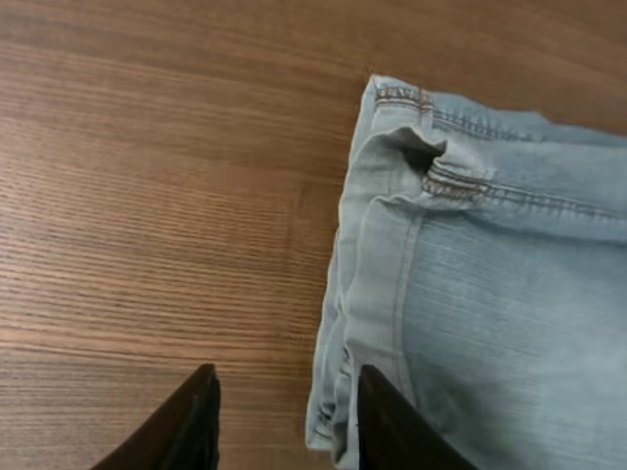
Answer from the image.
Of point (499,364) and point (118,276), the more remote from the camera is point (499,364).
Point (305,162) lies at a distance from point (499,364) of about 15.4 cm.
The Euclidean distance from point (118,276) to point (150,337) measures 3.2 cm.
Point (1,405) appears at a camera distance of 17.0 cm.
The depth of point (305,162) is 22.4 cm.
